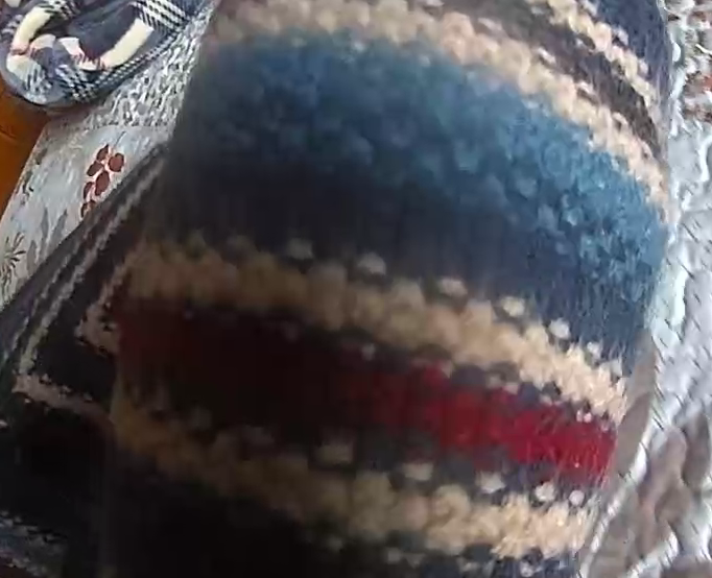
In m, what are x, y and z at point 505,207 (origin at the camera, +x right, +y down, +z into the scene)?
(0.017, -0.010, 0.073)

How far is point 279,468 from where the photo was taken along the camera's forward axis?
2.65 inches

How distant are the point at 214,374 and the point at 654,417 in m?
0.204

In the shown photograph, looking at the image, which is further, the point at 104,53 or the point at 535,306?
the point at 104,53

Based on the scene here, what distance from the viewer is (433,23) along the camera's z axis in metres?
0.076

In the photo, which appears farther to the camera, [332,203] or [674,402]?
[674,402]

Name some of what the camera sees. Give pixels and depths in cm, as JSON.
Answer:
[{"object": "sweater", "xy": [392, 316], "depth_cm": 7.0}]

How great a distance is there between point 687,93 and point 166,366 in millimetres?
288

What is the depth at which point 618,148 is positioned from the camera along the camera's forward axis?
0.081 m

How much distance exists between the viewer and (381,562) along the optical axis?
6.6cm

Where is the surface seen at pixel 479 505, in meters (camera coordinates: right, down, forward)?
(0.014, 0.024, 0.068)

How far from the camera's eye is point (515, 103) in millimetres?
75

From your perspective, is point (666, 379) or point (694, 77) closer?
point (666, 379)

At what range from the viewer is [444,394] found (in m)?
0.069

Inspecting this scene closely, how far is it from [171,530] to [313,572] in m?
0.019

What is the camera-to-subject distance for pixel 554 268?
0.244 feet

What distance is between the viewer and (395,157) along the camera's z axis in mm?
72
